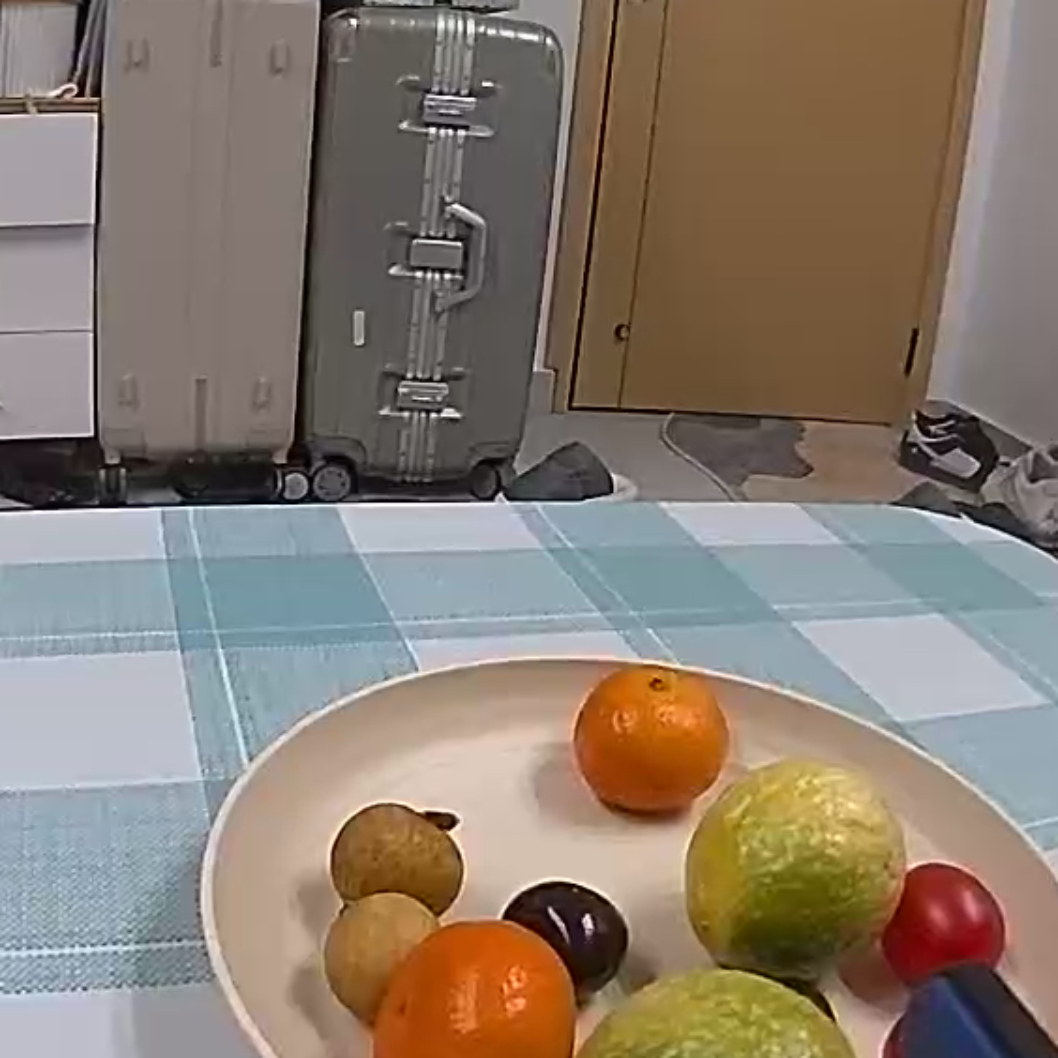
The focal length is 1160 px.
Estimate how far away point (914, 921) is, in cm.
23.5
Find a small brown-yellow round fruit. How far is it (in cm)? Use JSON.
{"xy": [379, 927], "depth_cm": 22.1}
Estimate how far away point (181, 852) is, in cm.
27.7
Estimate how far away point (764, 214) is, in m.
2.222
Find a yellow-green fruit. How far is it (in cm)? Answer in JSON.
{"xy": [798, 860], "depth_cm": 22.1}
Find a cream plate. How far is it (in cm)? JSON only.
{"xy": [473, 741], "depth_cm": 31.2}
